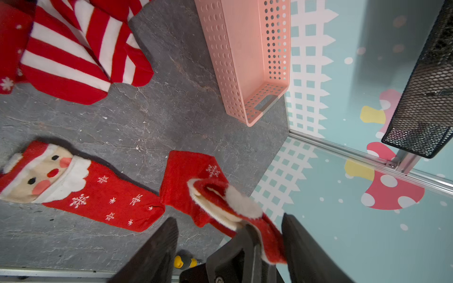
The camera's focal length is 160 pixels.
To tow the Santa sock located at x=55, y=179 toward the nearer side edge of the picture, do you pull it left?
Answer:
yes
Which direction of camera yaw, left or right, would take the Santa sock located at x=55, y=179 farther from the middle of the image?
Answer:
right
